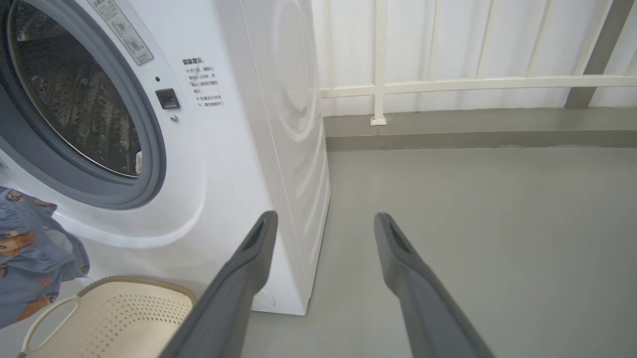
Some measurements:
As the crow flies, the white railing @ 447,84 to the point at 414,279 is 108.6 cm.
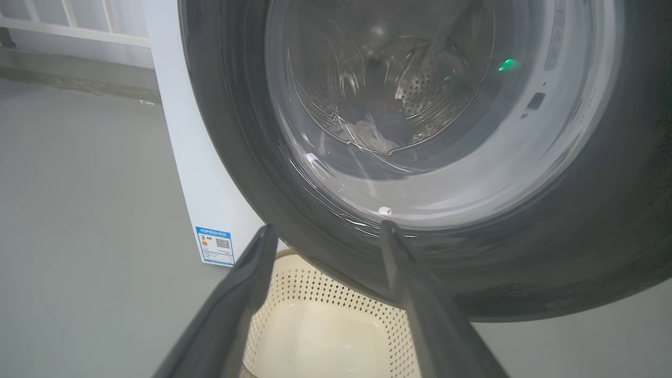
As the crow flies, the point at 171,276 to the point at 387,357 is 46.2 cm.
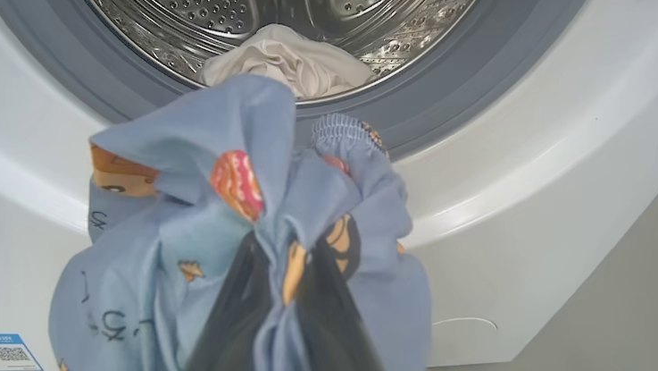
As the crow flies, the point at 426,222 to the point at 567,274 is 16.7 cm.
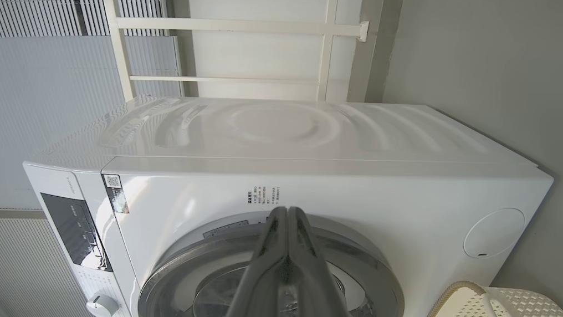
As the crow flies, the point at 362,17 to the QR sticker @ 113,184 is 105.7 cm.
